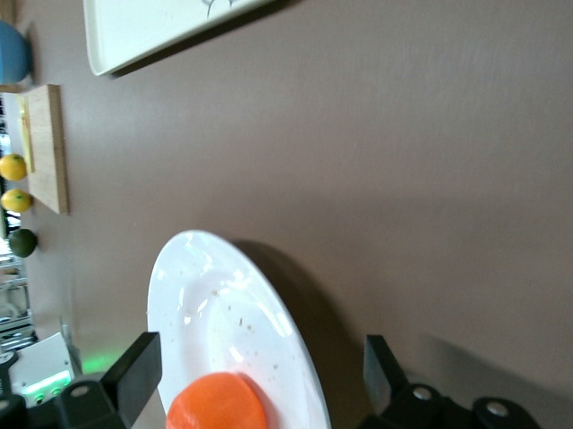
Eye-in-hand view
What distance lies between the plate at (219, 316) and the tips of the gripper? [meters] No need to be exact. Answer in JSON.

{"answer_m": 0.14}

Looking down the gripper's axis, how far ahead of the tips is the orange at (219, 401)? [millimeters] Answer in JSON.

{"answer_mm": 70}

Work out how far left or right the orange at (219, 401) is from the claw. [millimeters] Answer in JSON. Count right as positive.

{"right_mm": -37}

